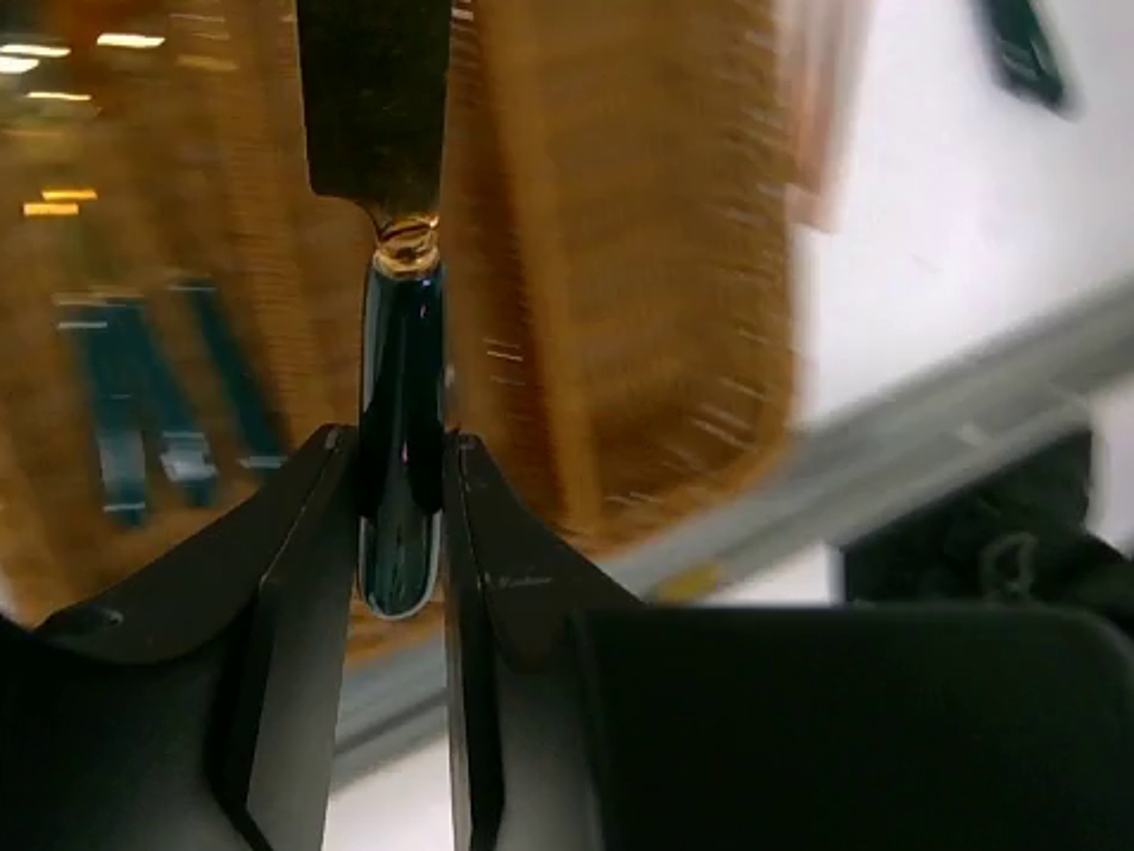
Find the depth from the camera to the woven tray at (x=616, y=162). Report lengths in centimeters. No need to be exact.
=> 36 centimeters
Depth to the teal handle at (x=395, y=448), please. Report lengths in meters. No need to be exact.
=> 0.14 meters
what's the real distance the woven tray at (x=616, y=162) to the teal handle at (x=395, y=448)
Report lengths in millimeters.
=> 256 millimeters
